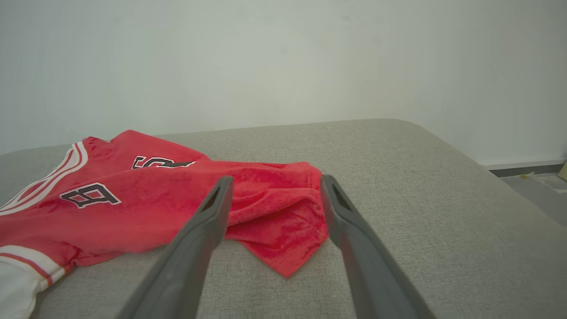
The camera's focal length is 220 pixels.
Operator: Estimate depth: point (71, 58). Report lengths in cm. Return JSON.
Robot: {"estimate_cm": 54.4}
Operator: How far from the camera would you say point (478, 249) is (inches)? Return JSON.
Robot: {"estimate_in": 7.7}
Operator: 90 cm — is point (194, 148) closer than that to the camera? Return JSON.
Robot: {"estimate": true}
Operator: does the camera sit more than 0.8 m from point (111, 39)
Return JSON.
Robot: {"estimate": false}
